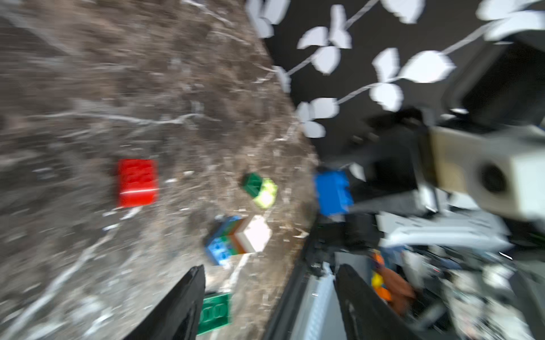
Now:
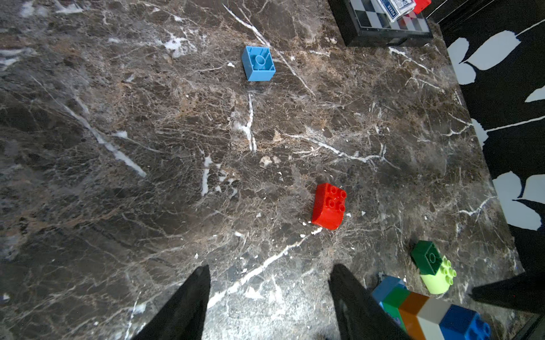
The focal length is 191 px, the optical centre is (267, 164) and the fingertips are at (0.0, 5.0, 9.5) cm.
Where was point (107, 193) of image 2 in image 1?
out of view
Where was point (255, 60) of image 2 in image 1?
out of view
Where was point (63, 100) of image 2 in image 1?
out of view
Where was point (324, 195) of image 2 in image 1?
[122, 174]
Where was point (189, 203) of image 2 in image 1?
out of view
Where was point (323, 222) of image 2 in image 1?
[134, 201]
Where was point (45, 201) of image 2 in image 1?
out of view
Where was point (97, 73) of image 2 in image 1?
out of view
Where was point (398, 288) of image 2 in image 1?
[229, 220]
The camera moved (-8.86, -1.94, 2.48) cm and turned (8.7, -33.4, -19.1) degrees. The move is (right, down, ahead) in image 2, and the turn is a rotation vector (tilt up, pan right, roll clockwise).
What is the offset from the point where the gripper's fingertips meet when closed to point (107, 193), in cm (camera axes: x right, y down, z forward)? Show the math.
Same point in image 1: out of view, so can't triangulate
Depth ≈ 16.2 cm
Right of the camera ≈ -13.6 cm
Down from the camera ≈ 2.3 cm
From the fingertips = (right, down, depth) - fingertips = (-13.6, 2.3, 16.2) - (0.0, 5.0, 9.5) = (-13.6, -2.7, 6.7) cm
Would the fingertips close on that exact spot? no
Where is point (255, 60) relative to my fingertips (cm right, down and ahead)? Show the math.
Same point in image 1: out of view, so can't triangulate
Depth ≈ 23.2 cm
Right of the camera ≈ -1.5 cm
Down from the camera ≈ -11.9 cm
From the fingertips = (right, down, depth) - fingertips = (-1.5, -11.9, 23.2) - (0.0, 5.0, 9.5) = (-1.5, -16.9, 13.7) cm
Would the fingertips close on that exact spot? no
